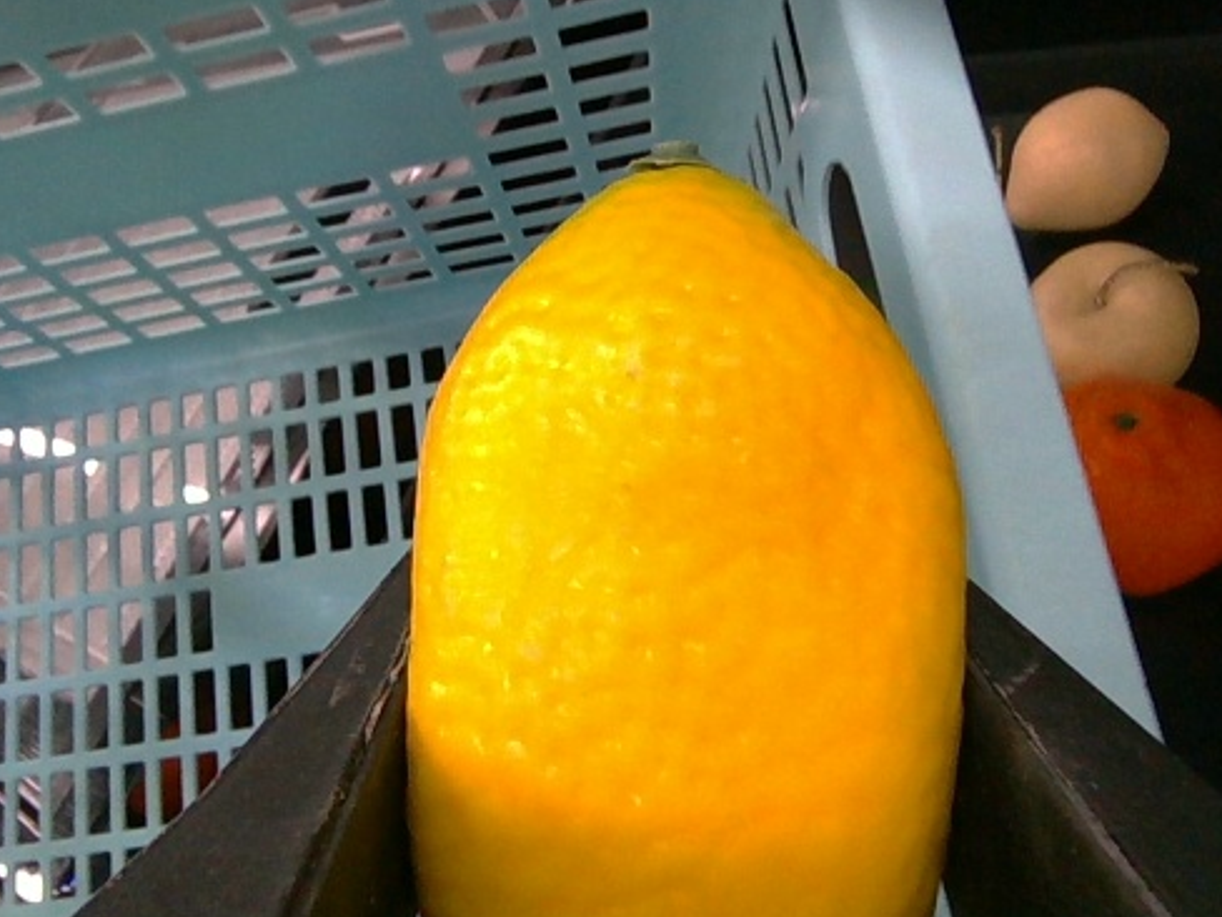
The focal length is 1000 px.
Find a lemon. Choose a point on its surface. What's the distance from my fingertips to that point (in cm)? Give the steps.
Where the fingertips would meet: at (659, 582), depth ~ 10.0 cm
Lemon: at (682, 497), depth ~ 7.1 cm
Ahead = object depth - fingertip depth = 7.1 - 10.0 = -2.9 cm
Right of the fingertips ~ -0.1 cm
Down from the fingertips ~ -1.3 cm
Straight-line distance = sqrt(ahead**2 + right**2 + down**2) = sqrt((-2.9)**2 + (-0.1)**2 + (-1.3)**2) = 3.2 cm
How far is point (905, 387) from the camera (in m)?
0.080
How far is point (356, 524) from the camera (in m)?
0.350
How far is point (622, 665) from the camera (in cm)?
6.9
